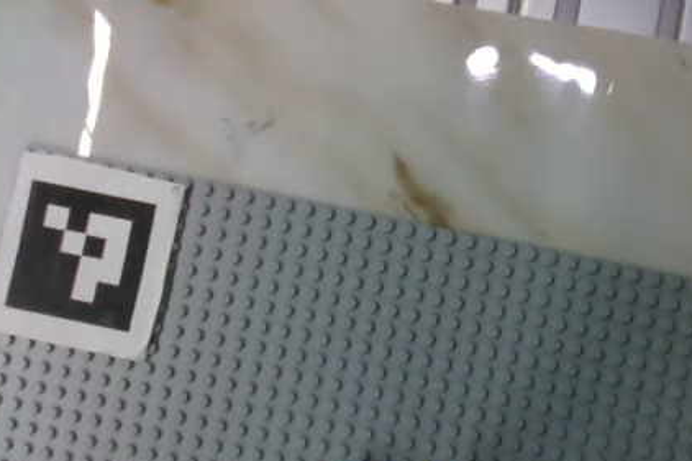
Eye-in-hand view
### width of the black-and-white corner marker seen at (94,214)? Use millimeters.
Edge to edge, the black-and-white corner marker seen at (94,214) spans 65 millimetres.

